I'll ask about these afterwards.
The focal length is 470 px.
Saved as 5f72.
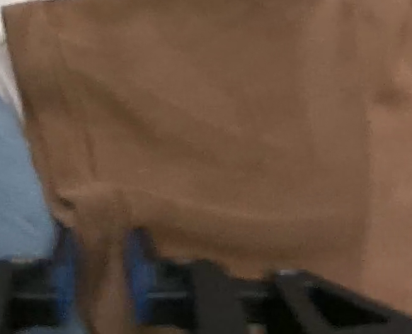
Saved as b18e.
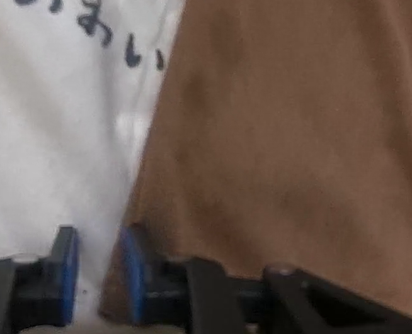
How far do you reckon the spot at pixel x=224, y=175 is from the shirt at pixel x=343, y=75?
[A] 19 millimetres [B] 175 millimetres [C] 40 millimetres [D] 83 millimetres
[D] 83 millimetres

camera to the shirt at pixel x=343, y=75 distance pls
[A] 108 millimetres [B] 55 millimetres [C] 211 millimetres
[C] 211 millimetres

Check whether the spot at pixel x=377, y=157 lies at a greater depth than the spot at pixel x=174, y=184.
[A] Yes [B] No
[A] Yes

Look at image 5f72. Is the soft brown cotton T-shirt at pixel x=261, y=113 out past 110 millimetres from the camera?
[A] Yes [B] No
[A] Yes

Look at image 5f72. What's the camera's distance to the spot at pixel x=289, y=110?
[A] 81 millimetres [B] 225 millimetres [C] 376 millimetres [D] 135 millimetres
[B] 225 millimetres

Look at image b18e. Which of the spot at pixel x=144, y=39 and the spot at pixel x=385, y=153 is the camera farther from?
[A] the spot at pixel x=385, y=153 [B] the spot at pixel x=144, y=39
[A] the spot at pixel x=385, y=153

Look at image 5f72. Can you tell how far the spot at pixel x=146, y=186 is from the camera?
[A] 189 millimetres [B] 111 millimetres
[A] 189 millimetres

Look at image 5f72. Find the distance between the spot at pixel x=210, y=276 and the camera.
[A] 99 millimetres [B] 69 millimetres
[A] 99 millimetres

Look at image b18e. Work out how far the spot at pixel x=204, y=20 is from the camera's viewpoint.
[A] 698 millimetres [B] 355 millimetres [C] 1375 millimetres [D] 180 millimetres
[D] 180 millimetres

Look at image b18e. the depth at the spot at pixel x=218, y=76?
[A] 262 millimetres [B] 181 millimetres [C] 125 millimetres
[B] 181 millimetres

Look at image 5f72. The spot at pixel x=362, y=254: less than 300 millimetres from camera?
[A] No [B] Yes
[B] Yes

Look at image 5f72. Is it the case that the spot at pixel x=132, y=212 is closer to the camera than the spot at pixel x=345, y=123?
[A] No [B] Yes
[B] Yes

